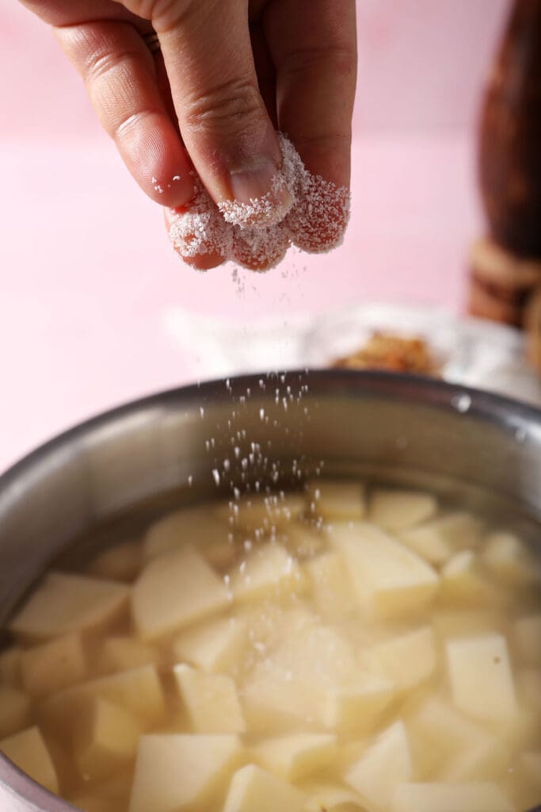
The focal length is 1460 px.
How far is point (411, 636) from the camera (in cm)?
45.3
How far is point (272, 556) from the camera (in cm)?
48.7
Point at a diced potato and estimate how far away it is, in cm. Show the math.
Position in the image: (112, 689)
Edge pixels: (39, 710), (161, 689)
Size in pixels = √((161 - 39)² + (710 - 689)²) = 124 px
True size ≈ 3.7 cm
Depth = focal length · true size / size in pixels = 1460 · 3.7 / 124 = 43.6 cm
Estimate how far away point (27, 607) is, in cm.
46.0
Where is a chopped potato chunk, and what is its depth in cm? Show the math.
Position in the image: (69, 606)
Edge pixels: (11, 622), (128, 590)
Size in pixels = √((128 - 11)² + (622 - 590)²) = 121 px
True size ≈ 3.8 cm
Depth = focal length · true size / size in pixels = 1460 · 3.8 / 121 = 45.9 cm
